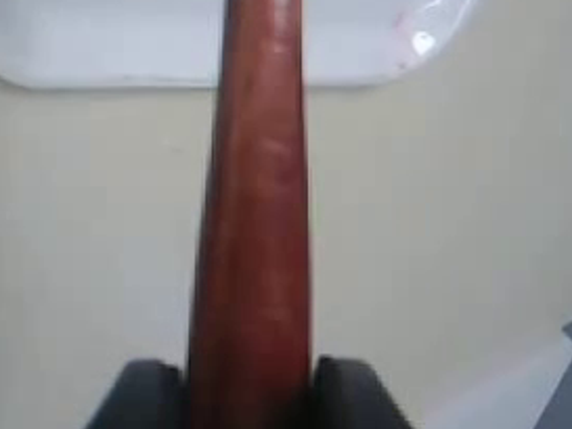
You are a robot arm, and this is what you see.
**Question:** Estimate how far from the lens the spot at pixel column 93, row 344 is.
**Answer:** 15.8 inches

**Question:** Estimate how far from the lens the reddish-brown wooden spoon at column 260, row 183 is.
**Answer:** 4.2 inches

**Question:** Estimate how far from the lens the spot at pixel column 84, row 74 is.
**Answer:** 11.2 inches

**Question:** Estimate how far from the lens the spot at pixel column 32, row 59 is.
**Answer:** 10.7 inches

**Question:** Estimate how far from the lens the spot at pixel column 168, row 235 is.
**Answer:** 14.9 inches

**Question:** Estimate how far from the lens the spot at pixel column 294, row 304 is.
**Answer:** 4.3 inches

